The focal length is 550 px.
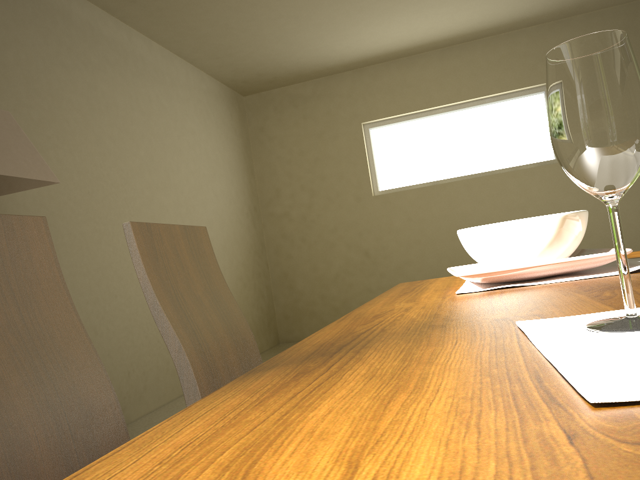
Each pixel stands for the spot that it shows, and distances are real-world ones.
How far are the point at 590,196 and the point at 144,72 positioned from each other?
445cm

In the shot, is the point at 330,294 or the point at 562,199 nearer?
the point at 562,199

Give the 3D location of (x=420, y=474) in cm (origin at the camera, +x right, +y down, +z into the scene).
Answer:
(4, 9, 22)

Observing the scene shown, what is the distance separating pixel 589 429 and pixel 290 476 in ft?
0.44

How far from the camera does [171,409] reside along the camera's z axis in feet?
13.1

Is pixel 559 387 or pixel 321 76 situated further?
pixel 321 76

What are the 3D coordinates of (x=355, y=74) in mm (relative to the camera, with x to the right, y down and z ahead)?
(402, -1891, 6316)

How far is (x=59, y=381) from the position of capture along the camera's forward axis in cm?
76

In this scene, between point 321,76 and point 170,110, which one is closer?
point 170,110

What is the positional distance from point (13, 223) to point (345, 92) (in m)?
5.83

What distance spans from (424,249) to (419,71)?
197 cm

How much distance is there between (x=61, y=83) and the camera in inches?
141

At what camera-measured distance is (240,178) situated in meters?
6.20

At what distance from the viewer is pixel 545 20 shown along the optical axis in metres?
5.69

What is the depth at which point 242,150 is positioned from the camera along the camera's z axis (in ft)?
21.0

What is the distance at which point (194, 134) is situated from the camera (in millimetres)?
5293

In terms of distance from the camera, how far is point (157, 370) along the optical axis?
412cm

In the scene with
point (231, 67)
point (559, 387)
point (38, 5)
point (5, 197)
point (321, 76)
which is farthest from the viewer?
point (321, 76)

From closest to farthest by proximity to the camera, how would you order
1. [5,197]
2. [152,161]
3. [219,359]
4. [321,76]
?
[219,359], [5,197], [152,161], [321,76]

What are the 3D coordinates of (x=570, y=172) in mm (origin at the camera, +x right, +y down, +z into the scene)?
(205, -55, 453)

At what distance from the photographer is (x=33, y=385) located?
2.35 ft

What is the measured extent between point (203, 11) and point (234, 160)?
1932 mm

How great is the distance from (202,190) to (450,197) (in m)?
2.65
